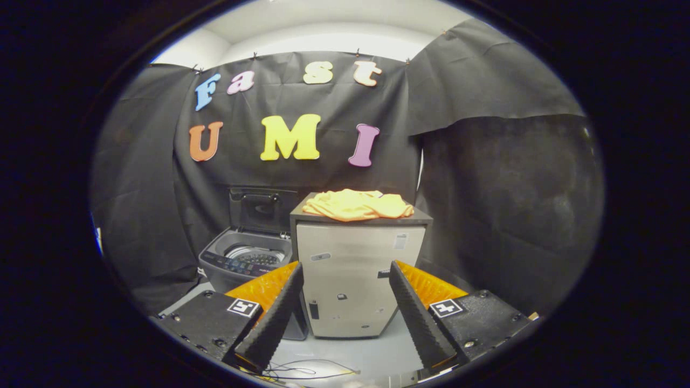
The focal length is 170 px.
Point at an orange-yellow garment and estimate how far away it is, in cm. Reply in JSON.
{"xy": [348, 205], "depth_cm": 45.0}
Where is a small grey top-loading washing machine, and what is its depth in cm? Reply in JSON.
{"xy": [250, 249], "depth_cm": 64.4}
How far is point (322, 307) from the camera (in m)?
0.48
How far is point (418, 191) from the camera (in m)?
1.03
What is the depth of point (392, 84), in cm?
90.6
